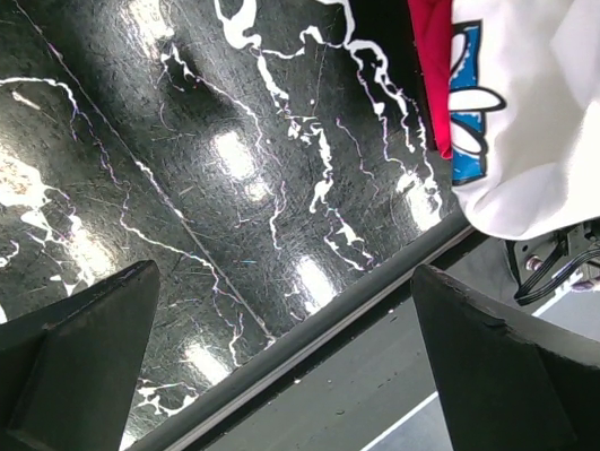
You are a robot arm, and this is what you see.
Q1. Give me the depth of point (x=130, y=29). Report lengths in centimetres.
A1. 19 centimetres

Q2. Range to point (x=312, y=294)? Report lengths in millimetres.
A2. 292 millimetres

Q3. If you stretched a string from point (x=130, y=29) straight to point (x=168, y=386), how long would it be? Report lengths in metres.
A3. 0.21 metres

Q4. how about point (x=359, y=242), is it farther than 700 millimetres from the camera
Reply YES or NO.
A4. NO

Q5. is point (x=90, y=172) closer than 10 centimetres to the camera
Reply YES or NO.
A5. NO

